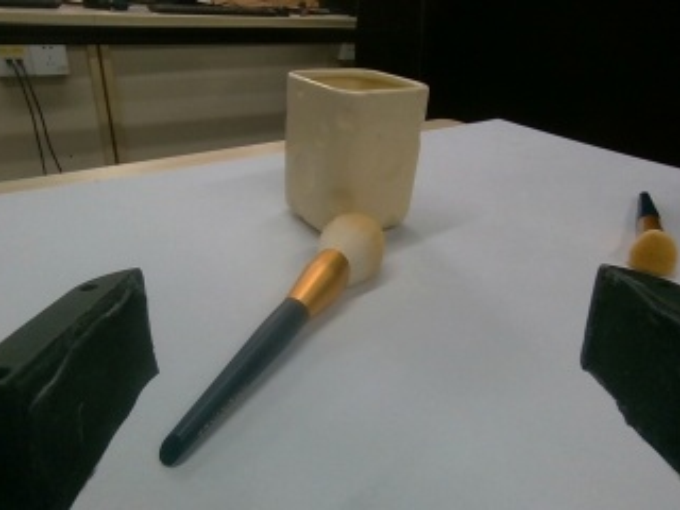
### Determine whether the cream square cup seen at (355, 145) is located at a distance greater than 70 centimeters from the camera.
No

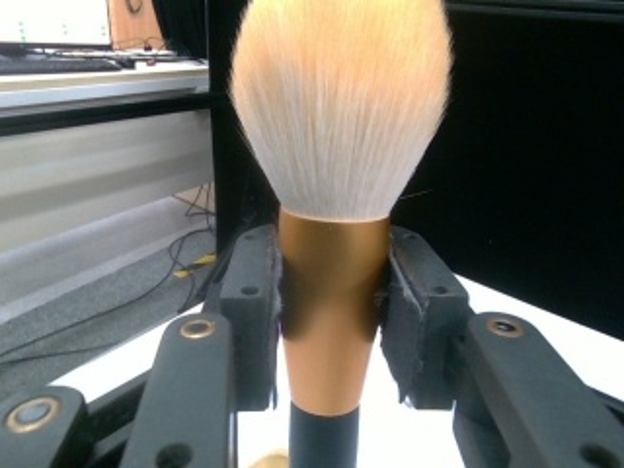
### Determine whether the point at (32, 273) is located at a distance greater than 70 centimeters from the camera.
Yes

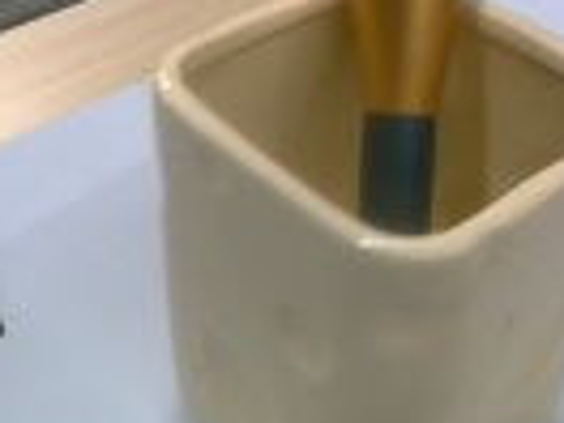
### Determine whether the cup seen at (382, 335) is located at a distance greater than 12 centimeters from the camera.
Yes

